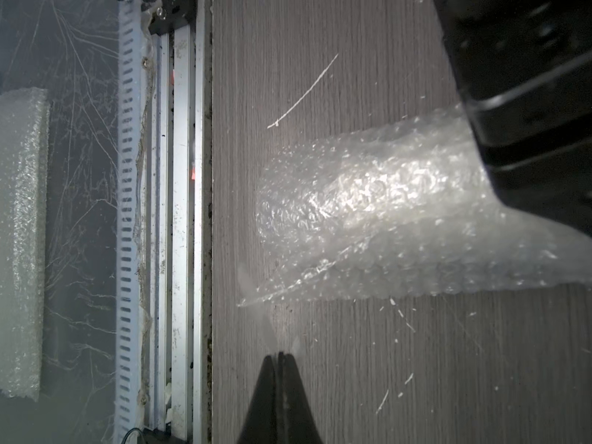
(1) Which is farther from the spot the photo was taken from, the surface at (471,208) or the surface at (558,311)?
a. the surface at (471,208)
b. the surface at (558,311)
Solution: b. the surface at (558,311)
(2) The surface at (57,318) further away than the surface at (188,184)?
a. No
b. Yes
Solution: b. Yes
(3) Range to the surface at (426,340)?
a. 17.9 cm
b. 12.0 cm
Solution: a. 17.9 cm
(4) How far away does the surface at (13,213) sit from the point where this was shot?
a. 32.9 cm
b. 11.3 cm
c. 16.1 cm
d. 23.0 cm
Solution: a. 32.9 cm
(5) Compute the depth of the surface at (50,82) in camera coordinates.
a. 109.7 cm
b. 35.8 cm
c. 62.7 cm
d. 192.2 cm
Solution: b. 35.8 cm
